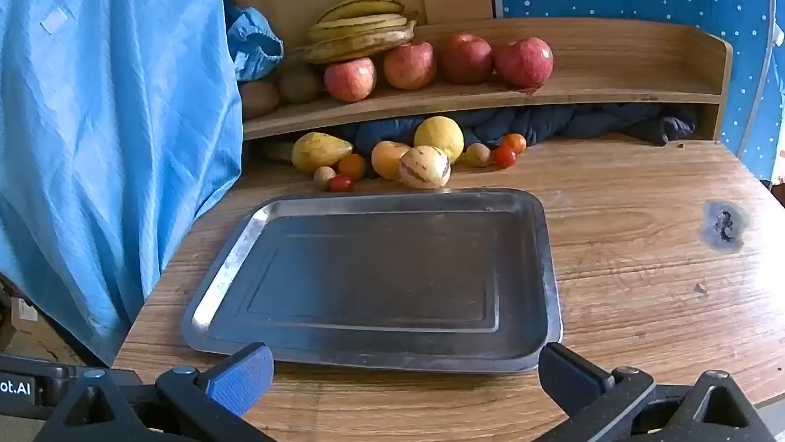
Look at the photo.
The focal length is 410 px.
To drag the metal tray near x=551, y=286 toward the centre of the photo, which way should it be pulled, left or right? left
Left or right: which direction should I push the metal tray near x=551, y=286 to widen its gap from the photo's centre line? right
